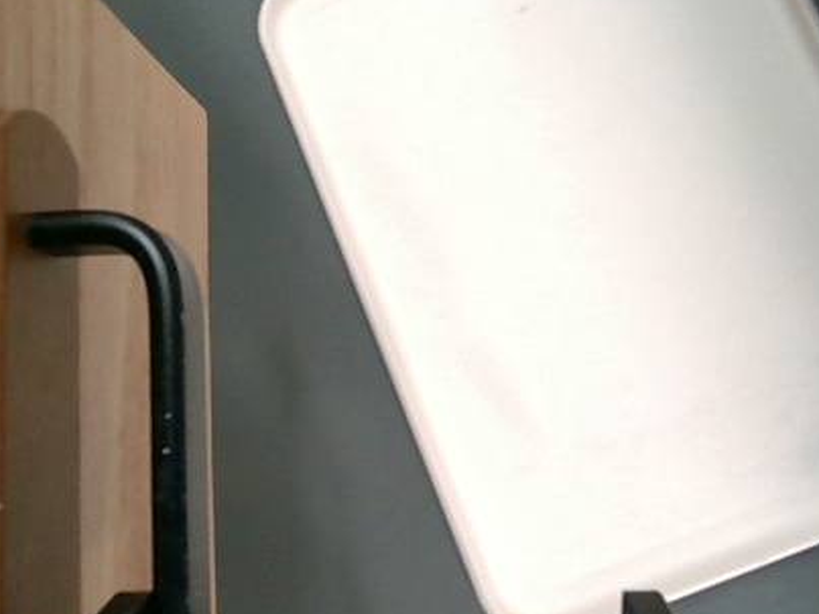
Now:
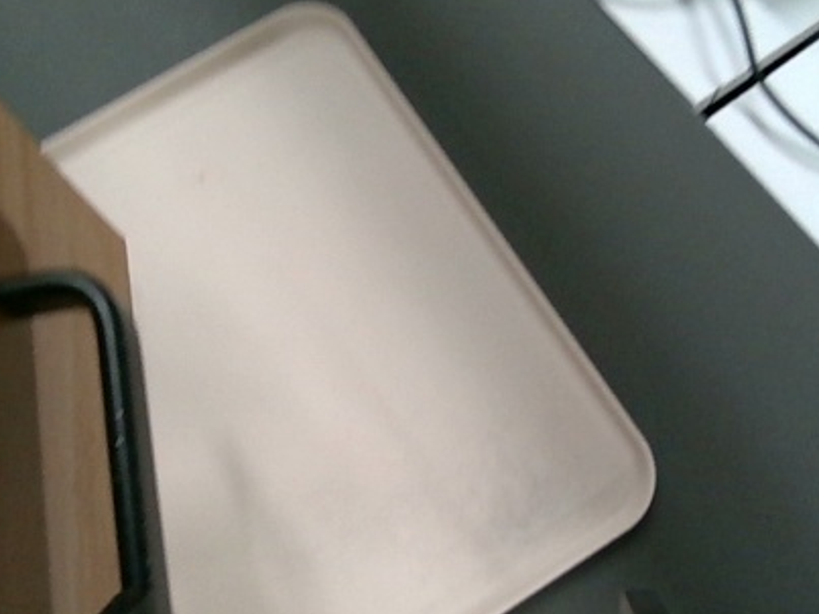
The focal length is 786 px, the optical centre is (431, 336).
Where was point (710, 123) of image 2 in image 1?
out of view
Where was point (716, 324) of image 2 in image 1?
out of view
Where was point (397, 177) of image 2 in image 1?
[753, 41]
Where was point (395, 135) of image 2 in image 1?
out of view
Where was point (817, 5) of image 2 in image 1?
out of view
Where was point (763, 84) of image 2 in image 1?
out of view
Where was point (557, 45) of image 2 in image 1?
out of view
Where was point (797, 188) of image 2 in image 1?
out of view
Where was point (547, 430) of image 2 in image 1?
out of view
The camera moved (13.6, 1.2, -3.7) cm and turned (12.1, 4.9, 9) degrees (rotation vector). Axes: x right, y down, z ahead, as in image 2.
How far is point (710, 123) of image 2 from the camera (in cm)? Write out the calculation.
In image 1: out of view, so can't triangulate
Depth ≈ 49.7 cm
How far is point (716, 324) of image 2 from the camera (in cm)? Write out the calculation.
In image 1: out of view, so can't triangulate
Depth ≈ 45.6 cm
